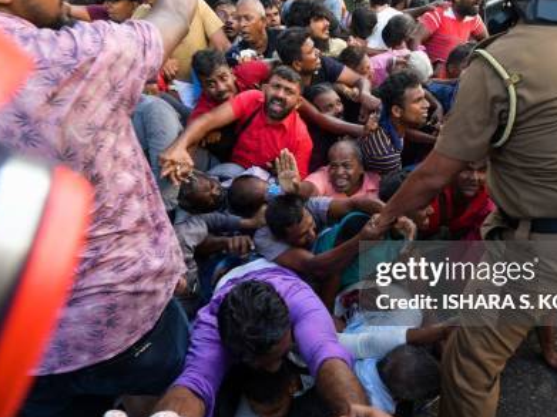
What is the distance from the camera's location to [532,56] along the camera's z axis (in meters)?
1.49

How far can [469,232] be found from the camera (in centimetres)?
271

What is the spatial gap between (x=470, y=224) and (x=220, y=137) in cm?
172

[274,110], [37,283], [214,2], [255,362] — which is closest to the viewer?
[37,283]

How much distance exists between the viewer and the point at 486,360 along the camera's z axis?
69.7 inches

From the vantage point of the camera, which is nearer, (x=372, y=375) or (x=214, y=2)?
(x=372, y=375)

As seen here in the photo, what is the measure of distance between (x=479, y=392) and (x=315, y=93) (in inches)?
95.1

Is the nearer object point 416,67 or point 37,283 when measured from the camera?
point 37,283

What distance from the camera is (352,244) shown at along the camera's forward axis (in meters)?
2.31

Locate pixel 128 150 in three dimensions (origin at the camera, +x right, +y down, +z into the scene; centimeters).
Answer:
(-41, -16, 123)

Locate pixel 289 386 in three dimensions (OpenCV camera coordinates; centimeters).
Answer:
(5, 82, 215)

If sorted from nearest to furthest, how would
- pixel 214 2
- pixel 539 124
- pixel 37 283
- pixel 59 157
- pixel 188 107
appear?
pixel 37 283, pixel 59 157, pixel 539 124, pixel 188 107, pixel 214 2

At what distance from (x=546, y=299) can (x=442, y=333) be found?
1.69 feet

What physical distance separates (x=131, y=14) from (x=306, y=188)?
264cm

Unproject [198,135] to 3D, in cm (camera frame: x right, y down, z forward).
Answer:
(-51, -46, 287)

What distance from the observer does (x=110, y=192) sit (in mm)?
1208

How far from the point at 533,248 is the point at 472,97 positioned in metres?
0.66

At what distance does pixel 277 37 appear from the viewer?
13.0ft

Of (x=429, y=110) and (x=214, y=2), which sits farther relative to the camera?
(x=214, y=2)

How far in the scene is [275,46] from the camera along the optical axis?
394cm

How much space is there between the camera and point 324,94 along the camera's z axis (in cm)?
349

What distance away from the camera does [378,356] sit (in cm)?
219

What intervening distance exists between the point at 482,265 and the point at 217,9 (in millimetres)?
4135
